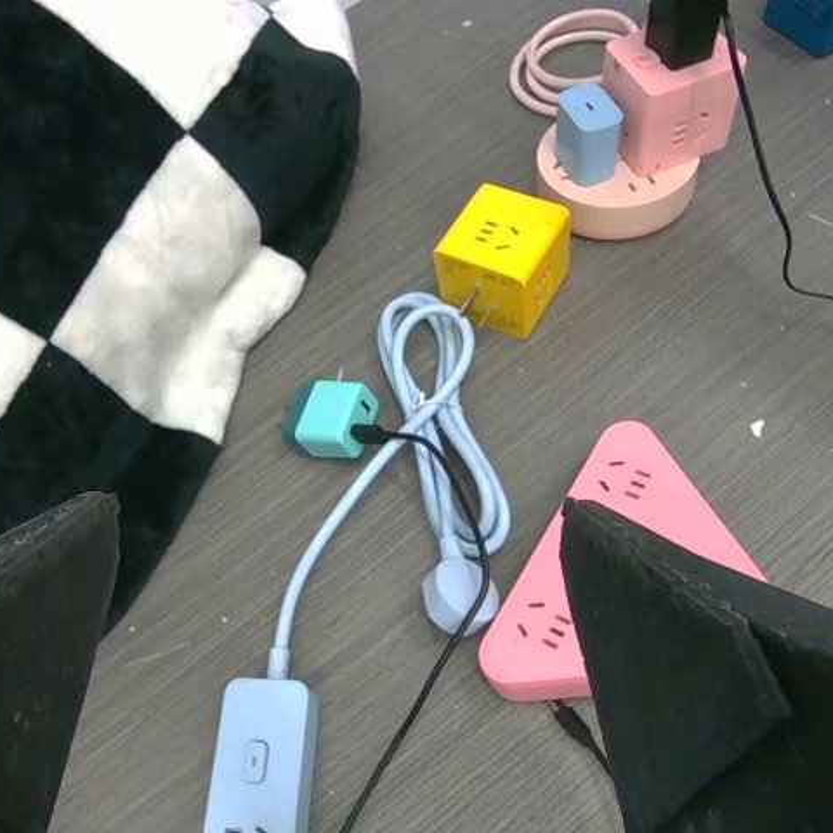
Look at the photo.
[request] To switch this shot from landscape to portrait, suppose you rotate it a quarter turn to the left, counterclockwise. Would the teal adapter then sit above or below the pink cube socket at 679,103?
[reply] below
[request] Which way could the teal adapter slide in the image and risk hitting the yellow cube socket at 500,255, left or right?
[reply] right
[request] If the yellow cube socket at 500,255 and the pink cube socket at 679,103 traded places, would the pink cube socket at 679,103 then be on the left or right of the yellow cube socket at 500,255 in the photo?
[reply] left
